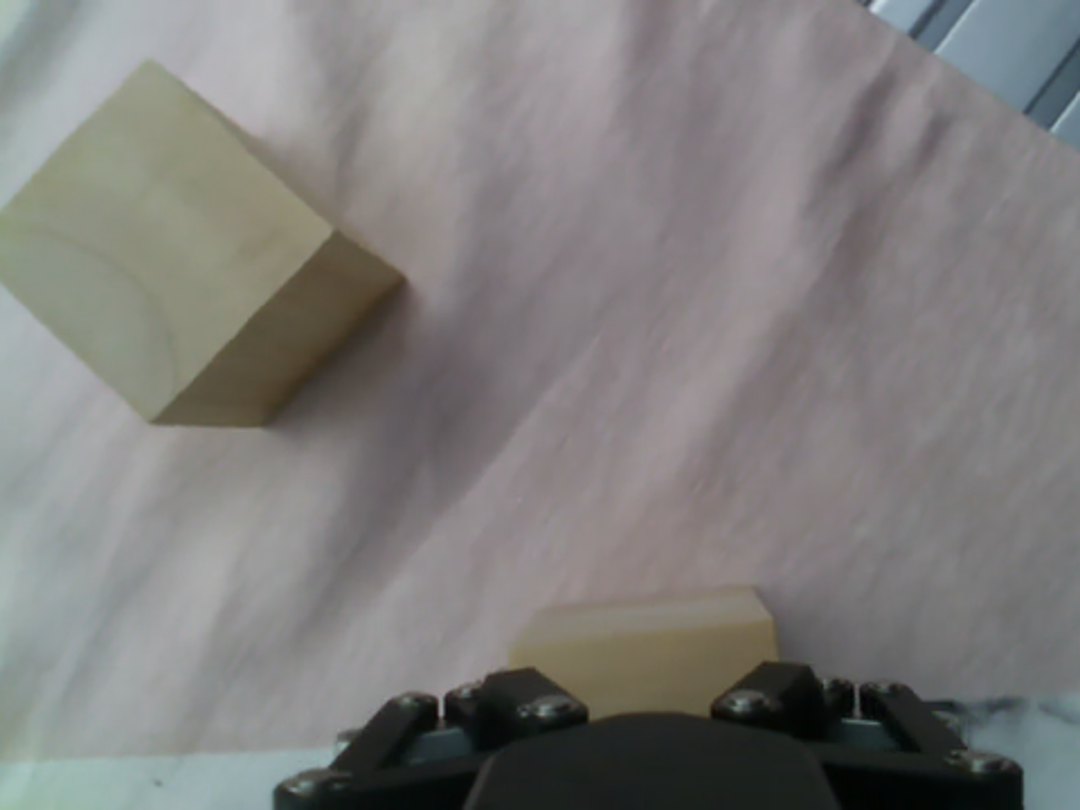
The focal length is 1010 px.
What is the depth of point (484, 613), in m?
0.284
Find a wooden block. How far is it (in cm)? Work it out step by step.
Location: (190, 273)
Opposite edges: (88, 363), (269, 172)
Apparent span = √((269 − 88)² + (363 − 172)²) = 263 px
Physical span ≈ 5.8 cm
Distance from the camera = focal length × physical span / apparent span = 1010 × 5.8 / 263 = 22.3 cm
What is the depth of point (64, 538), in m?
0.283
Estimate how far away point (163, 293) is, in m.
0.227
